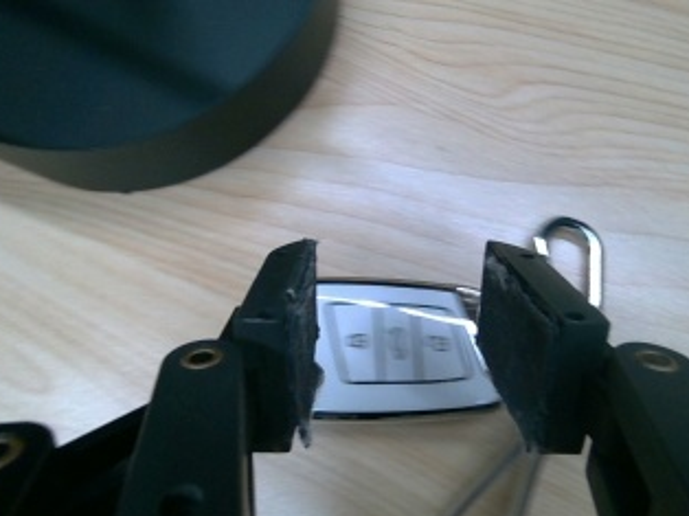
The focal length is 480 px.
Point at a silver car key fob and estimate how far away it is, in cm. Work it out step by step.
Pixel: (398, 356)
Opposite edges: (405, 282), (405, 416)
Apparent size = 416 − 282 = 134 px
Real size ≈ 3.7 cm
Depth = focal length × real size ÷ apparent size = 480 × 3.7 ÷ 134 = 13.3 cm
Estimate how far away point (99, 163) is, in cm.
14.6
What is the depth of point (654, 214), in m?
0.15
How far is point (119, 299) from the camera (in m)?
0.16
